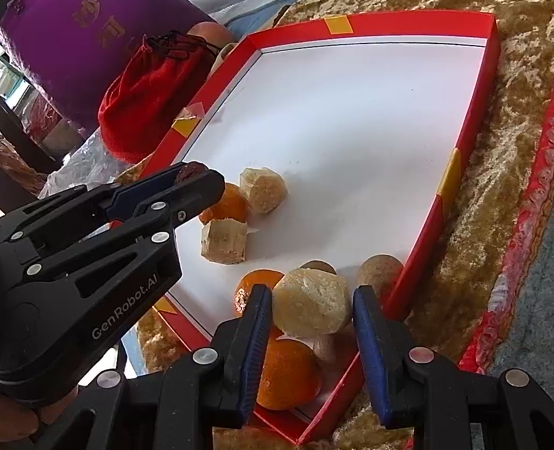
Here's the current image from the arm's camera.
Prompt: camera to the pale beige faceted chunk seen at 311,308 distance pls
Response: Approx. 0.117 m.

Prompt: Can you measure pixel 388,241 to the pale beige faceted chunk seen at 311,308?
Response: Approx. 0.059 m.

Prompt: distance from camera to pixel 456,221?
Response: Approx. 0.134 m.

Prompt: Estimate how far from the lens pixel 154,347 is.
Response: Approx. 0.196 m.

